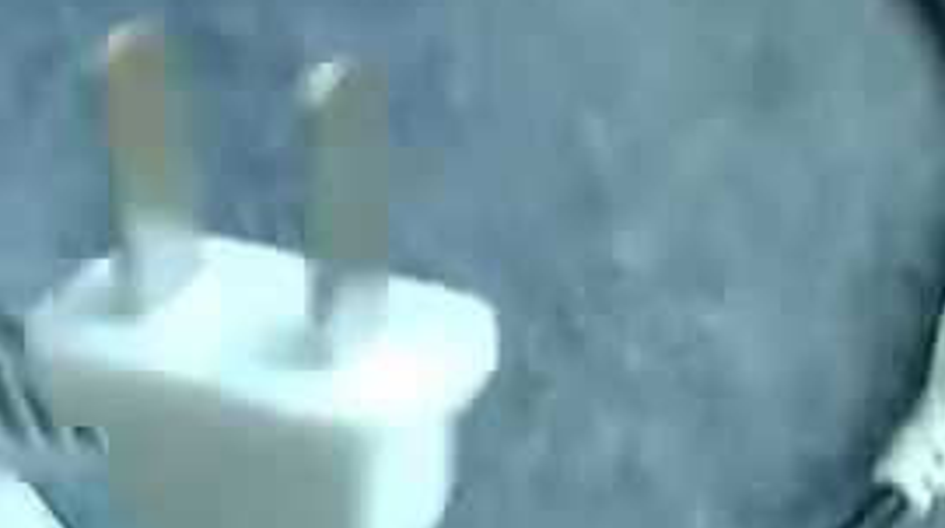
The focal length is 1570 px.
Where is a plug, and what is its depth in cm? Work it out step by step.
Position in the image: (274, 400)
Edge pixels: (35, 372), (448, 493)
Size in the image = √((448 - 35)² + (493 - 372)²) = 430 px
Physical size ≈ 2.8 cm
Distance from the camera = focal length × physical size / size in the image = 1570 × 2.8 / 430 = 10.2 cm
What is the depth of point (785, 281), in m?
0.230
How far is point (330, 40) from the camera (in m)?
0.233
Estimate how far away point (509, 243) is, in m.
0.228
